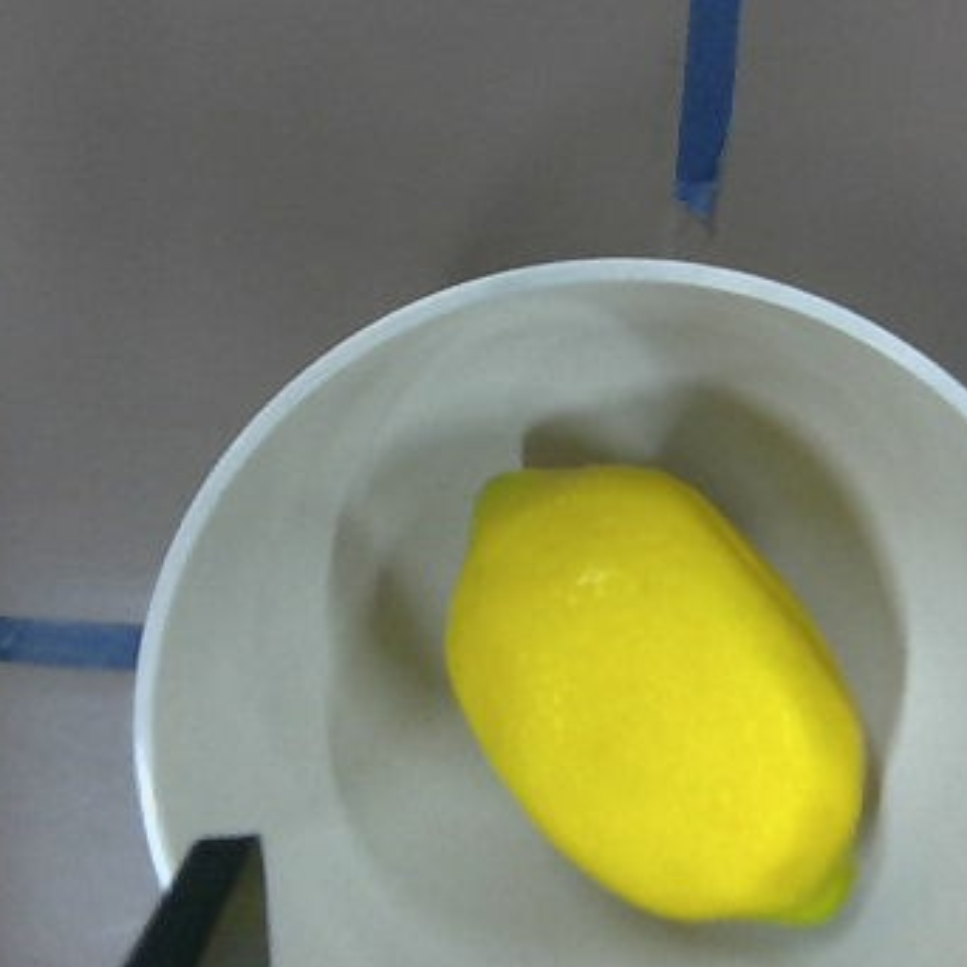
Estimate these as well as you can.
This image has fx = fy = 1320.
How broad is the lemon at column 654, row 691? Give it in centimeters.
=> 5.8 cm
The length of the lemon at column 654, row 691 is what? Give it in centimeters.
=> That's around 9.6 cm.
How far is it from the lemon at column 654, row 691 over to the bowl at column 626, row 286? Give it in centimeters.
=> Best guess: 6.6 cm.
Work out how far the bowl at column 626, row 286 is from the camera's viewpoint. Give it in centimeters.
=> The bowl at column 626, row 286 sits about 19.4 cm away.
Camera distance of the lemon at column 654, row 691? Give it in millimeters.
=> The lemon at column 654, row 691 sits about 211 mm away.
